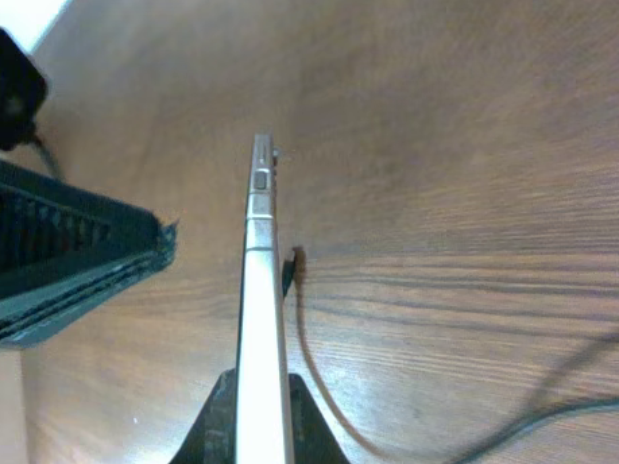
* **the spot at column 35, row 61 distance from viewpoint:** 68.7 centimetres
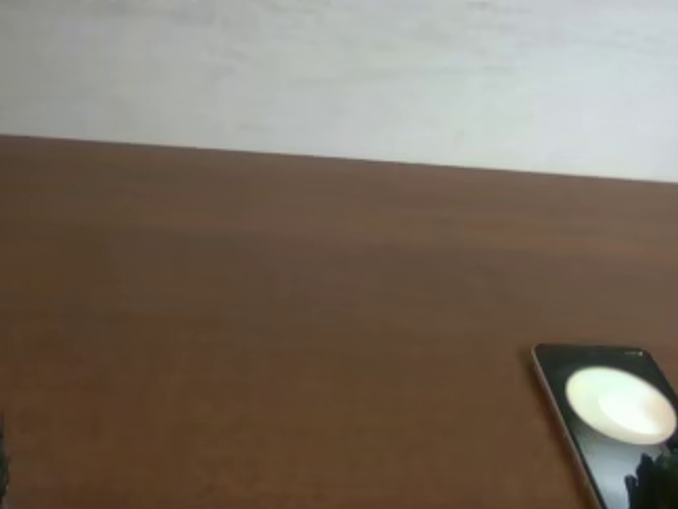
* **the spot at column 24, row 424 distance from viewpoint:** 32.2 centimetres
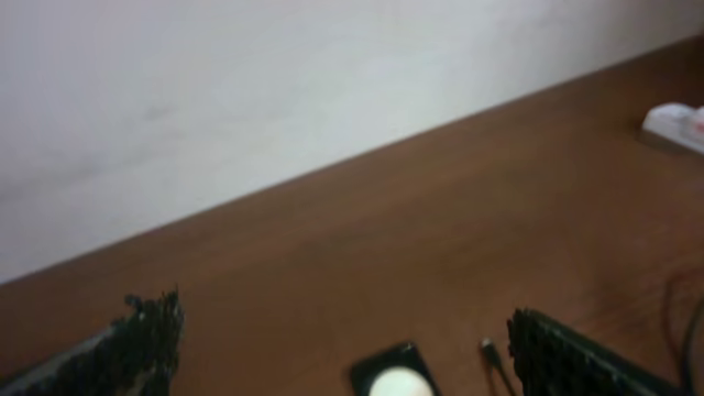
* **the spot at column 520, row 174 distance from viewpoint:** 51.3 centimetres
